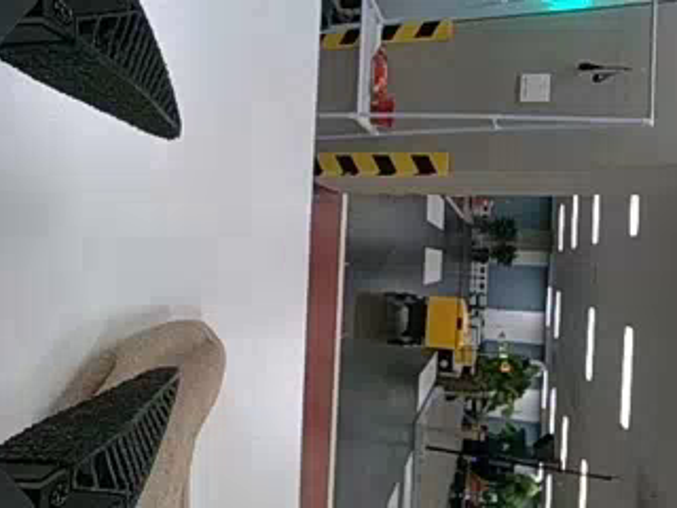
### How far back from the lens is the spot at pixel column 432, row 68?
7.0 feet.

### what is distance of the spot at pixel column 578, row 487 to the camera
25.5 feet.

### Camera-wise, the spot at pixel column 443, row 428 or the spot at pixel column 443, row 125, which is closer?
The spot at pixel column 443, row 125.

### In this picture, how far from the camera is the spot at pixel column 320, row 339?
9.5 feet.

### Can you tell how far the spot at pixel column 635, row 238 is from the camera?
18.6 feet.

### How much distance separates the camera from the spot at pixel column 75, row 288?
0.9 feet.

